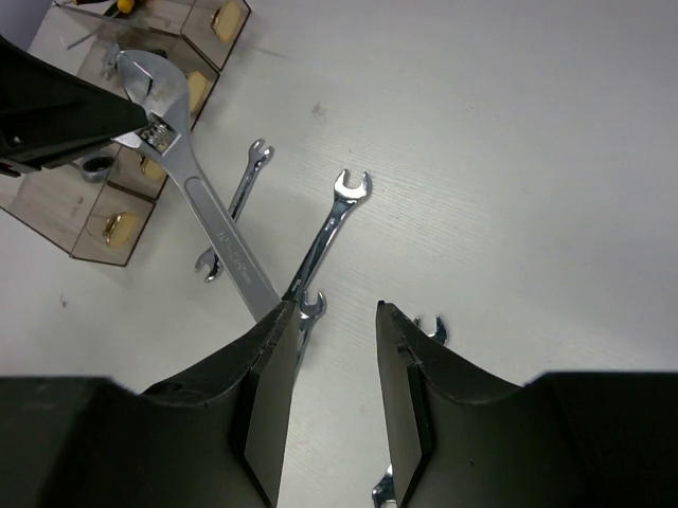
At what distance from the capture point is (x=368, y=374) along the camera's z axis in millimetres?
338

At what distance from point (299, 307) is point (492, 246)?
168 mm

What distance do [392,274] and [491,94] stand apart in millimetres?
172

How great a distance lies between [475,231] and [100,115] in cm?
27.8

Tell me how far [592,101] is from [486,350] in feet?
0.687

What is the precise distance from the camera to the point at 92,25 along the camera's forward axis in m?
0.522

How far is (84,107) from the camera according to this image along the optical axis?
0.848 feet

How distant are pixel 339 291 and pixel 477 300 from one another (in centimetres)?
11.3

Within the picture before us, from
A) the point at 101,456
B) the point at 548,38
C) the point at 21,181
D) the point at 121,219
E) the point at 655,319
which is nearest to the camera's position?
the point at 101,456

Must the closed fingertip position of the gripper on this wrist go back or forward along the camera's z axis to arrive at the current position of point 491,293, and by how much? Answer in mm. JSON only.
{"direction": "forward", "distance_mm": 169}

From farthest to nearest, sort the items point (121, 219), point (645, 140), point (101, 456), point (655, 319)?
point (121, 219) > point (645, 140) > point (655, 319) > point (101, 456)

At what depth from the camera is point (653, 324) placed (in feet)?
0.915

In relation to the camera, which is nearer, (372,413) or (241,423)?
(241,423)

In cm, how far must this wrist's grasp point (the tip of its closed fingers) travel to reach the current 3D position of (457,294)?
20.2

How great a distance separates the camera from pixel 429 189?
0.350 metres

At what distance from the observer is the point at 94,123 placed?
26.1 centimetres

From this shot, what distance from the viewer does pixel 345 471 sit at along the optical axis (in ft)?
1.079

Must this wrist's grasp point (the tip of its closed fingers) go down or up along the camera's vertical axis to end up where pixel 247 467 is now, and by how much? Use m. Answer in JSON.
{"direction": "down", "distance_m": 0.019}

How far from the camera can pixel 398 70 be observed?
15.01 inches

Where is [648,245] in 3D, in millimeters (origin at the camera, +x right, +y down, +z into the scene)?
(220, -5, 288)

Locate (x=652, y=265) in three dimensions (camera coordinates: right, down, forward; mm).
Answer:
(220, 9, 286)

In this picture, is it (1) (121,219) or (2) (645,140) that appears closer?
(2) (645,140)

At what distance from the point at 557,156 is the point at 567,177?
0.061ft

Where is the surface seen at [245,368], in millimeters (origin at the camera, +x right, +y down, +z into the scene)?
(-18, 24, 85)

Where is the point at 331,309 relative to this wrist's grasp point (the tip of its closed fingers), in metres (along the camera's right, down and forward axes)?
(-0.004, 0.028, 0.210)

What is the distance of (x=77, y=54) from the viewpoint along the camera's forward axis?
1.787 ft

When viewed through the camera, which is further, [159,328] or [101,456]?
[159,328]
